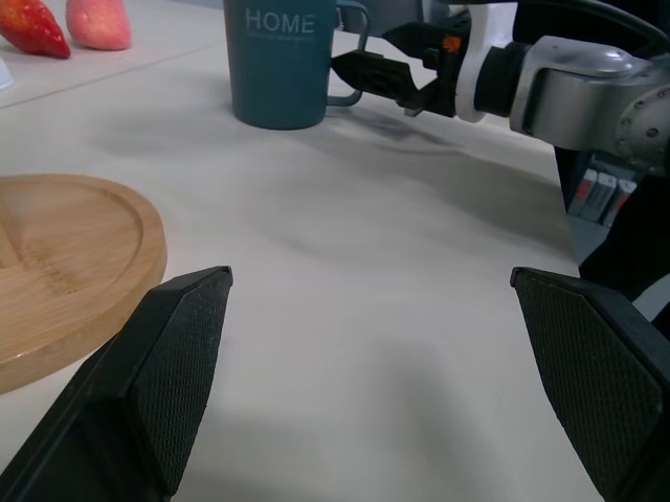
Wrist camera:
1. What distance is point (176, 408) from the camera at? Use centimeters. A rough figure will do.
7cm
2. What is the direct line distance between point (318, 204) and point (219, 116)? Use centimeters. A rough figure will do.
14cm
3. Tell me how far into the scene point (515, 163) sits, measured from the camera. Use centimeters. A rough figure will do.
31cm
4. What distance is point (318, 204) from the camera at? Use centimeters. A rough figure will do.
23cm
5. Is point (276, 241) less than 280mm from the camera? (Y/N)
Y
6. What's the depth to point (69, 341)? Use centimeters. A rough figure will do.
14cm
